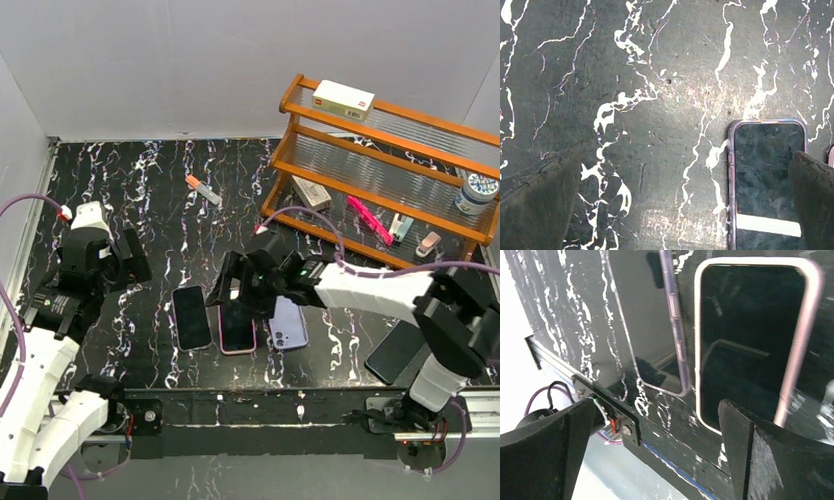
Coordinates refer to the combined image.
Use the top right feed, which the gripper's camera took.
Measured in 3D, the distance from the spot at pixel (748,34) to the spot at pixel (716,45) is 35 millimetres.
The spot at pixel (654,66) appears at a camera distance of 324 millimetres.
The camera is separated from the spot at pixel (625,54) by 321 millimetres.
